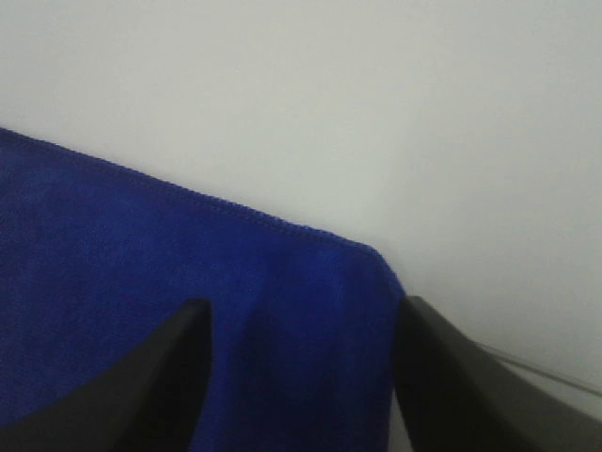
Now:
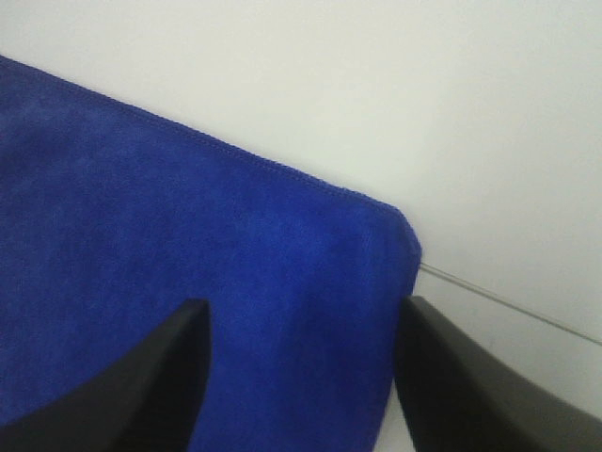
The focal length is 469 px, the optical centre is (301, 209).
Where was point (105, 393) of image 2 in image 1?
on the gripper
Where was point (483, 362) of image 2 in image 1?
on the gripper
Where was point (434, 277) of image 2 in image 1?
hidden
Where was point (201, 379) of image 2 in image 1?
on the gripper
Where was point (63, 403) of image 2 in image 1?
on the gripper
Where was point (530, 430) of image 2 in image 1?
on the gripper
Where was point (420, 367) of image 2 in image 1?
on the gripper
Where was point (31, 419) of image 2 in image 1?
on the gripper
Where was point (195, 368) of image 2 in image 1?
on the gripper
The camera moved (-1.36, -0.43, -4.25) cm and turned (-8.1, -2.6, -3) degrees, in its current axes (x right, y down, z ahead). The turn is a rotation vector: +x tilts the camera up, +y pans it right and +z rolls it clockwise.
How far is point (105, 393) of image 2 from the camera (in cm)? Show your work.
In image 1: it moves with the camera, so can't triangulate
Depth by eye ≈ 7.5 cm
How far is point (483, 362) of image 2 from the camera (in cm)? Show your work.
In image 1: it moves with the camera, so can't triangulate
Depth by eye ≈ 8.7 cm
